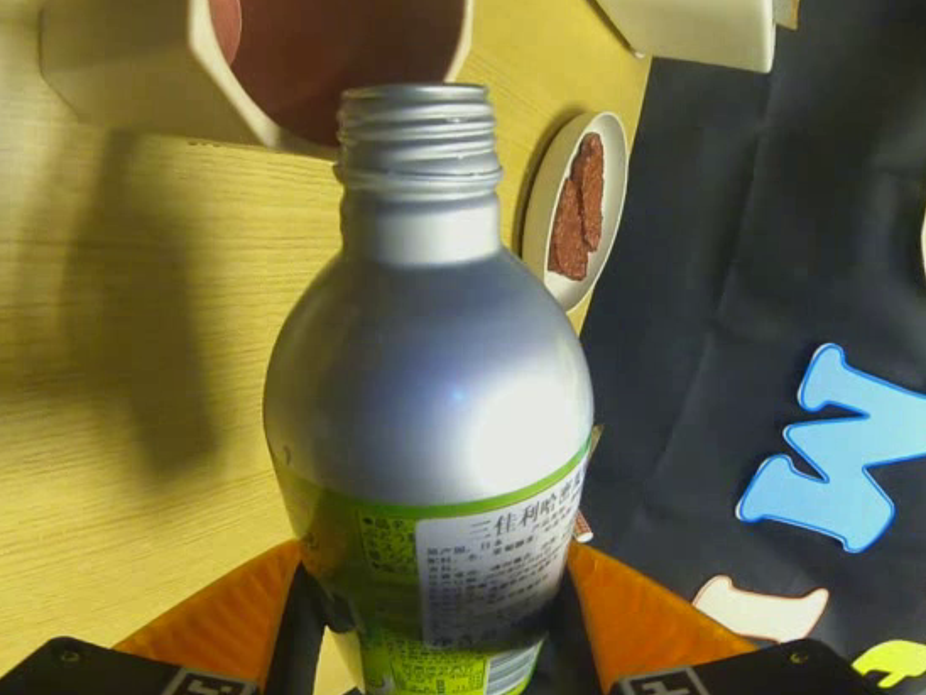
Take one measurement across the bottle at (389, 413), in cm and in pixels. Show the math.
Real size ≈ 5.7 cm
Edge pixels: (269, 448), (583, 358)
Size in the image = sqrt((583 - 269)^2 + (448 - 358)^2) = 327 px
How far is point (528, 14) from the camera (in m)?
0.363
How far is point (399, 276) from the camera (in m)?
0.086
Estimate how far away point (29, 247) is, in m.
0.169
